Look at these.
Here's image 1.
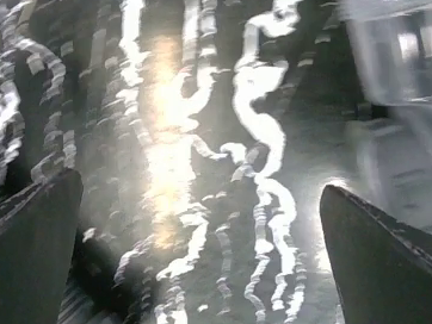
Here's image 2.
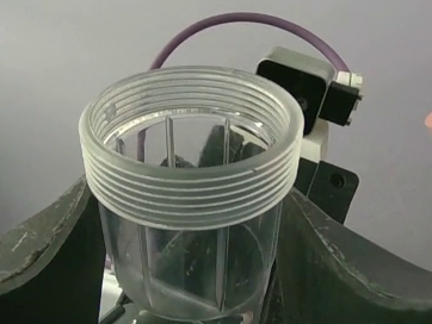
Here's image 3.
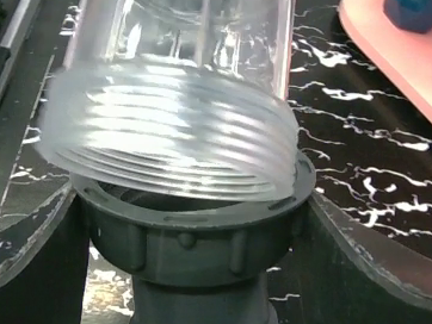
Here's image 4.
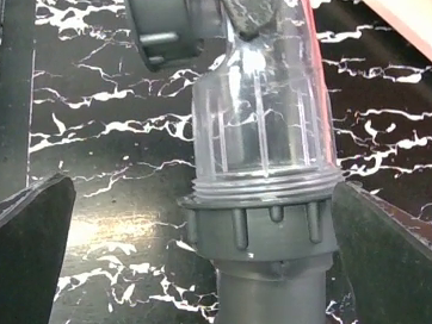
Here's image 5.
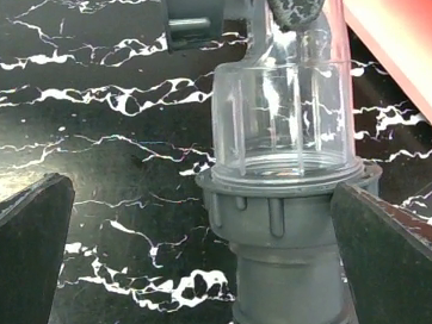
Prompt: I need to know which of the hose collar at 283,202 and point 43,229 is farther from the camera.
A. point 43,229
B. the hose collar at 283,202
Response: B

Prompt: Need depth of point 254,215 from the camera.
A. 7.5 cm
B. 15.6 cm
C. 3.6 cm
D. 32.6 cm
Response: B

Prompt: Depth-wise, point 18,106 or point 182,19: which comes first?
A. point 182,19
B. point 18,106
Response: A

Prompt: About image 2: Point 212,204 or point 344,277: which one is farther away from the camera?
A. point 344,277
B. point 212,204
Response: B

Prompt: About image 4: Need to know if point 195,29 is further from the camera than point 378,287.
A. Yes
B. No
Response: A

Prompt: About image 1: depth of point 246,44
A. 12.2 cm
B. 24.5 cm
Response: B

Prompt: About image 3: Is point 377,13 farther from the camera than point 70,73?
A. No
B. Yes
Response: B

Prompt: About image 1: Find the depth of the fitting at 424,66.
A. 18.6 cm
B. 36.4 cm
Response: A

